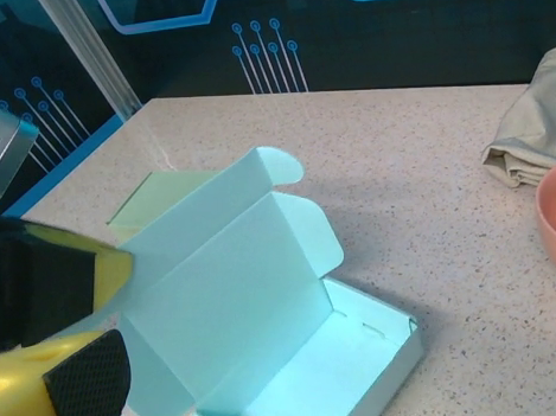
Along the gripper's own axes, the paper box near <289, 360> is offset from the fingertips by 52 mm left, 252 mm down and 229 mm forward.
